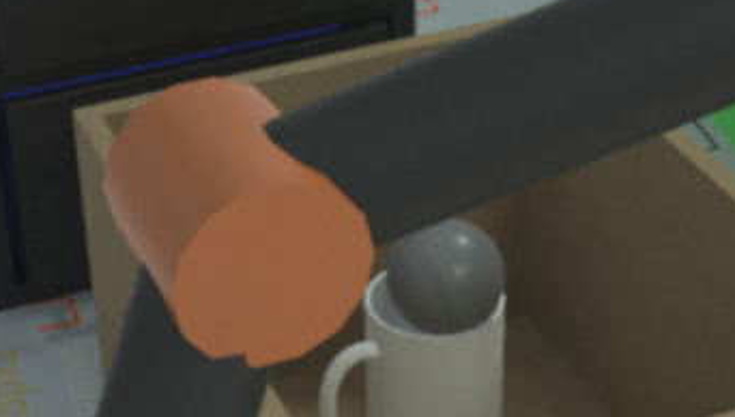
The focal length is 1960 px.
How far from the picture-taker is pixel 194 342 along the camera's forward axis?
0.503m

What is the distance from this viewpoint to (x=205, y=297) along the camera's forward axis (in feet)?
1.630

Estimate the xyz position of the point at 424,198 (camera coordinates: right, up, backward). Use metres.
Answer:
(0.015, 0.002, -0.505)

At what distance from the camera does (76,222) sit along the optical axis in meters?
1.298

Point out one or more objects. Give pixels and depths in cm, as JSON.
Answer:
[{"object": "ball", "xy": [445, 278], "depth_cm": 107.3}]

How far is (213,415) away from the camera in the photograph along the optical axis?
51.0 centimetres

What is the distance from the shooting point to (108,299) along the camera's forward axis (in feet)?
3.727

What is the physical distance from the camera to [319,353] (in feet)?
4.111

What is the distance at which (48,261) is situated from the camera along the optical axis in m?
1.305

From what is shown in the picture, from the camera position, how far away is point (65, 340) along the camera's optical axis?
1.294m

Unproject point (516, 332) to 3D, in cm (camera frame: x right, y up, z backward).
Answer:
(9.8, -8.1, -129.0)
